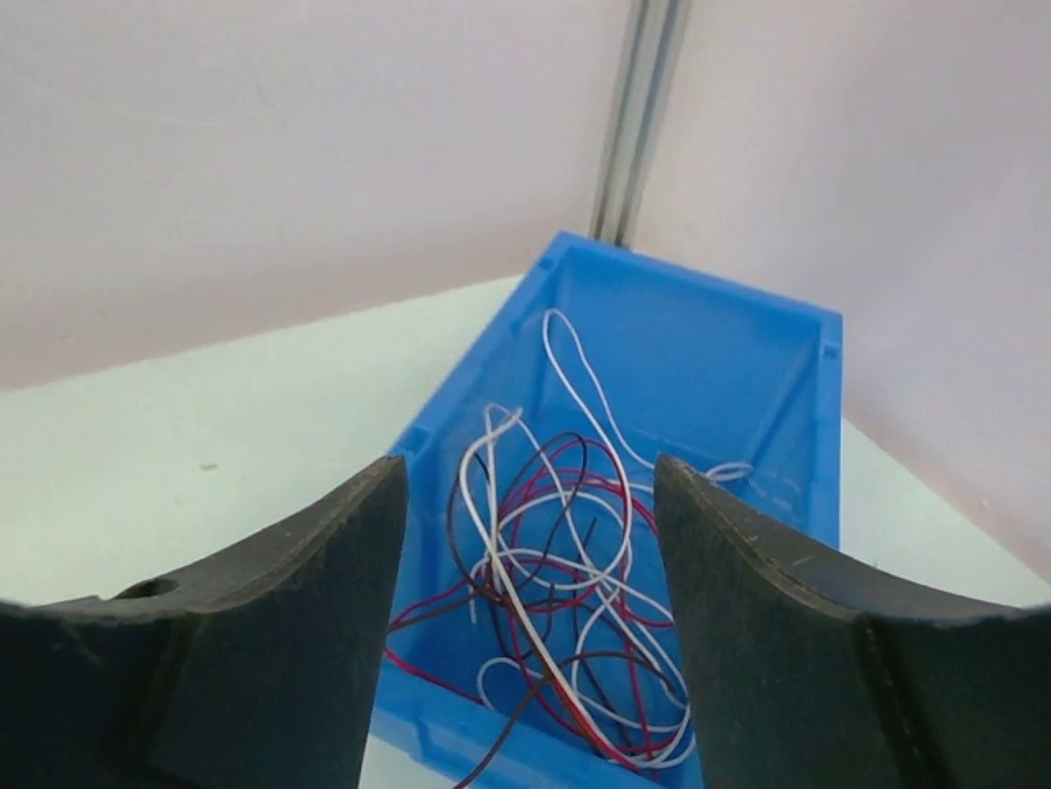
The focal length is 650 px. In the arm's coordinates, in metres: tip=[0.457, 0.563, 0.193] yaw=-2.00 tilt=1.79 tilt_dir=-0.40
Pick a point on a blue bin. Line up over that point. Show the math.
Blue bin: pixel (720, 370)
Going straight down, the gripper lands at: (491, 699)
Gap right in the image ≈ 0.113 m
Gap up in the image ≈ 0.175 m
Image right, in the arm's axes = (cos(yaw), sin(yaw)) = (cos(-2.00), sin(-2.00)) = (-0.416, -0.909)
Image up, in the arm's axes = (-sin(yaw), cos(yaw)) = (0.909, -0.416)
Move = gap right × image right + gap up × image up = 0.113 × (-0.416, -0.909) + 0.175 × (0.909, -0.416) = (0.112, -0.176) m
New position = tip + move = (0.457, 0.563) + (0.112, -0.176) = (0.569, 0.387) m
Length of the move = √(0.112² + (-0.176)²) = 0.209 m
Lined up already (within 0.02 m)? 0.209 ≥ 0.02, so no
